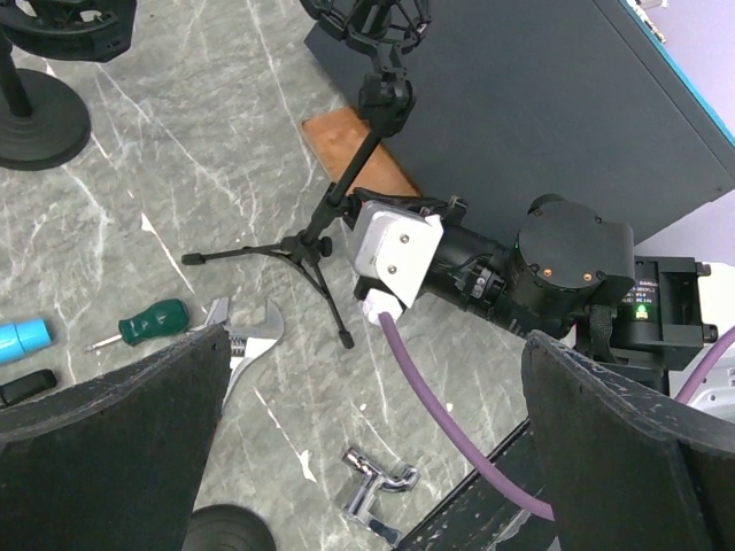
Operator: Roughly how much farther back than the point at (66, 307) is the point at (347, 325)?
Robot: Around 9.0 centimeters.
